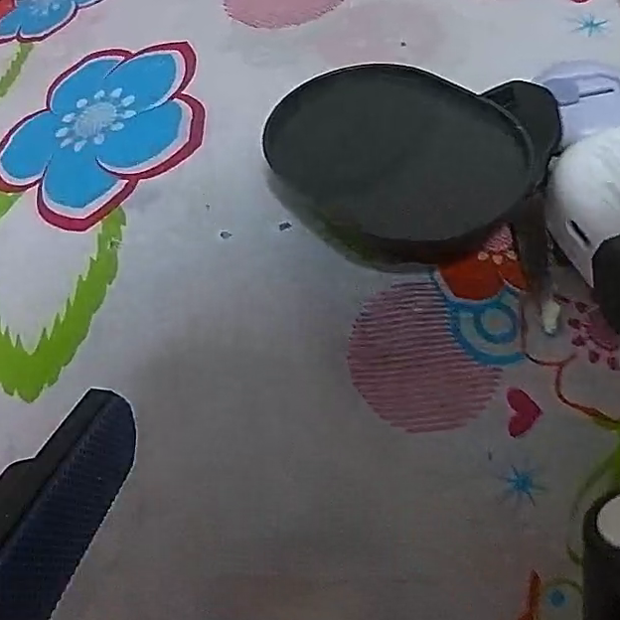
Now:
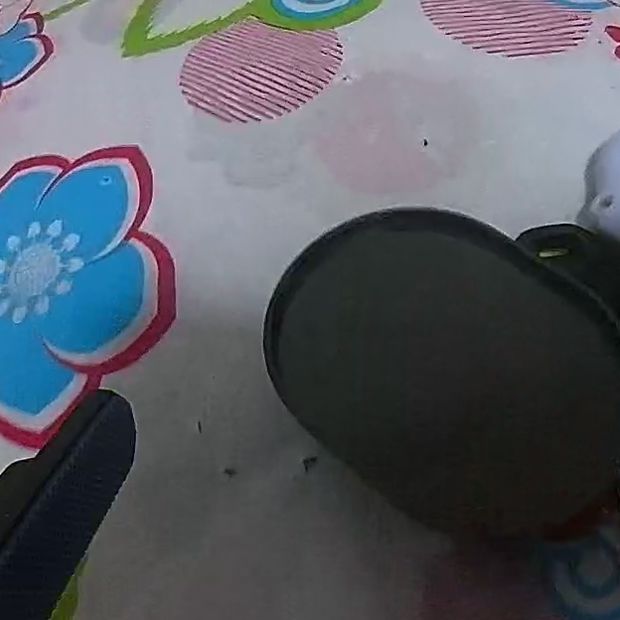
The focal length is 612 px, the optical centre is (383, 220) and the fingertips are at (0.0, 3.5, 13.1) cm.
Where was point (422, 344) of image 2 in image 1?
[371, 137]
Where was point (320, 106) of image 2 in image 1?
[326, 21]
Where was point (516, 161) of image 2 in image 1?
[470, 58]
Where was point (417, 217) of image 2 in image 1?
[382, 67]
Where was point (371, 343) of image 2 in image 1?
[335, 135]
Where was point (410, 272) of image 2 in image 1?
[370, 99]
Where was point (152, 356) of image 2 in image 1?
[180, 167]
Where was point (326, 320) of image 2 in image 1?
[307, 123]
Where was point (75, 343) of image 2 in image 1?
[121, 161]
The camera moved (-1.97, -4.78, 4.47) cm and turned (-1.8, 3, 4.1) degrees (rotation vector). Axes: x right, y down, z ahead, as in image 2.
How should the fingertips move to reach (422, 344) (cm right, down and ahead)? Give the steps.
Match in image 1: (371, 137)
Lens distortion: small
Corrected for the turn = (371, 137) rotated by (1.8, -3, -4.1) degrees = (332, 119)
Parallax in y = 119 - 344 = -225 px
Pixels from centre = 119 - 220 = -101 px
Depth = (focal length × move down - pixels from centre × move ahead) / parallax = (612 × (-4.78) - (-101) × 4.47) / (-225) = (-2925.36 - (-451.47)) / (-225) = -2473.89 / (-225) = 11.0 cm
Right of the camera = (x - centre x) × depth / focal length = (422 - 383) × 11.0 / 612 = 0.7 cm
Down from the camera = (y - centre y) × depth / focal length = (344 - 220) × 11.0 / 612 = 2.2 cm
From the fingertips = (right, down, depth) - fingertips = (0.7, 2.2, 11.0) - (0.0, 3.5, 13.1) = (0.7, -1.3, -2.1) cm
Between the fingers? maybe
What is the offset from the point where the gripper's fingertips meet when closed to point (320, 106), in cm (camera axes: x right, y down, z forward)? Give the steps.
Match in image 1: (326, 21)
Lens distortion: too large to triangulate
Estimated depth ≈ 17.5 cm
Right of the camera = (x - centre x) × depth / focal length = (320 - 383) × 17.5 / 612 = -1.8 cm
Down from the camera = (y - centre y) × depth / focal length = (106 - 220) × 17.5 / 612 = -3.3 cm
From the fingertips = (right, down, depth) - fingertips = (-1.8, -3.3, 17.5) - (0.0, 3.5, 13.1) = (-1.8, -6.8, 4.4) cm
Between the fingers? no
